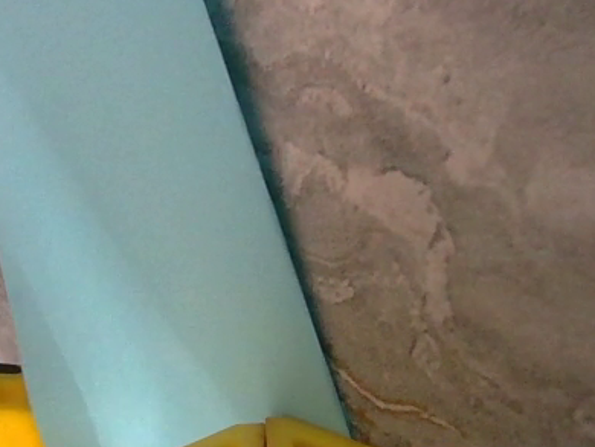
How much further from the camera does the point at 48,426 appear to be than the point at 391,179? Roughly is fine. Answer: 0.08 meters
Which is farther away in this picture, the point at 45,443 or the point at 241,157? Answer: The point at 45,443
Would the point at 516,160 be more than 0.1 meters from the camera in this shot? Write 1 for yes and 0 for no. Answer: 0
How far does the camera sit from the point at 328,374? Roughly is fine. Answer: 0.08 meters
